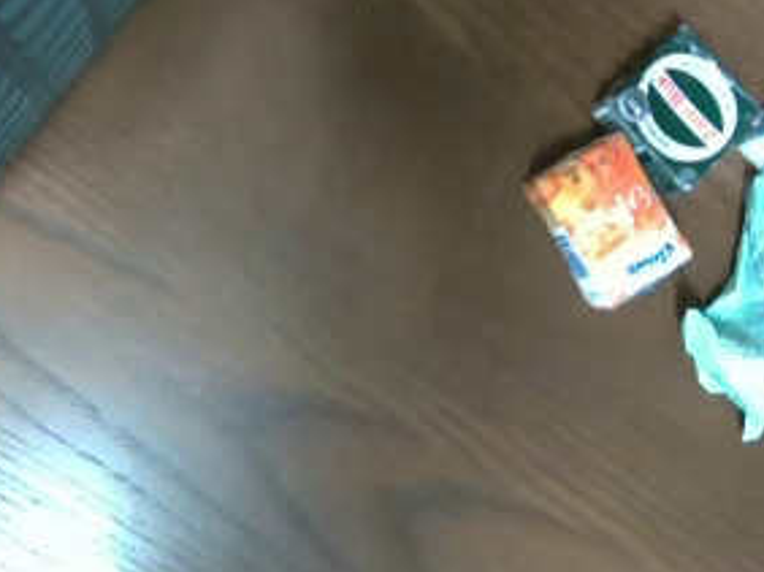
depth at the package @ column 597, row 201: 43.0cm
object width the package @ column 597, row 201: 5.4cm
